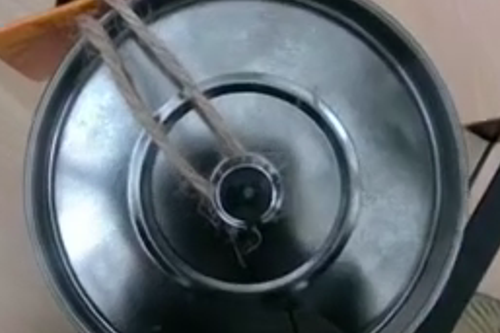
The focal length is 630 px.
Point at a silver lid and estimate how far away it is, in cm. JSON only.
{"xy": [164, 267], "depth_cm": 11.4}
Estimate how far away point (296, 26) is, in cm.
11.5
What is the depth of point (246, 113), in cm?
11.5
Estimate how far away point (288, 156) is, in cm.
11.6
